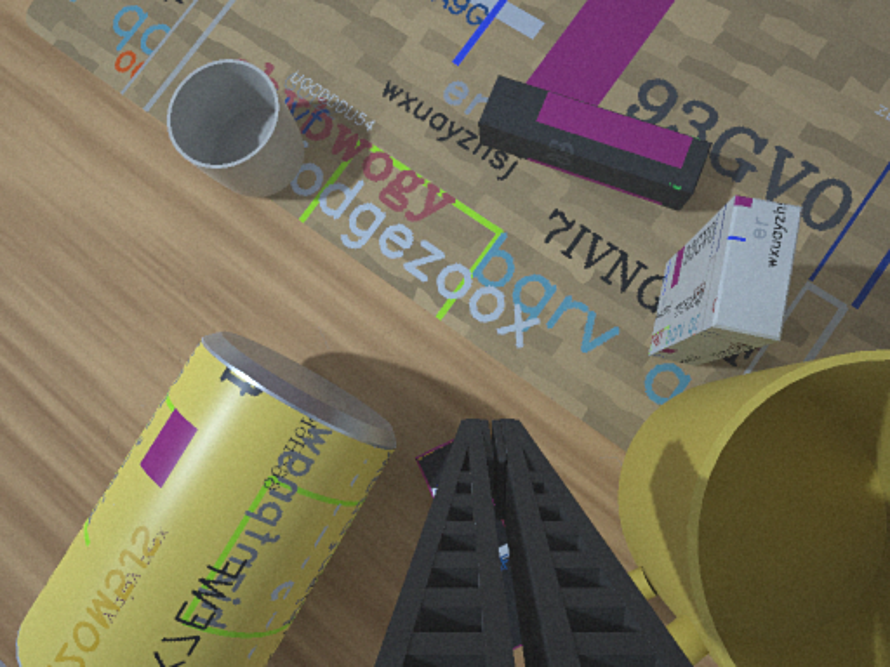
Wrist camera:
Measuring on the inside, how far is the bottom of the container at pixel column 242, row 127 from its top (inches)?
1.2
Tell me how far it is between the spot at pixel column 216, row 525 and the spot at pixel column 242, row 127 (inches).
6.8
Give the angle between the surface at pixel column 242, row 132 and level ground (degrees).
0
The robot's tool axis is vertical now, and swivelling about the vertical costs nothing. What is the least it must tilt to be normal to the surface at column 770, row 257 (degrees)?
0
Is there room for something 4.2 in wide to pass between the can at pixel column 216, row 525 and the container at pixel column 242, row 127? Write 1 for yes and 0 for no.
0
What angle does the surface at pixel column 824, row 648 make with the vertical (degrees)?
1
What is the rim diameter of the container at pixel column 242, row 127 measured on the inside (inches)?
1.7
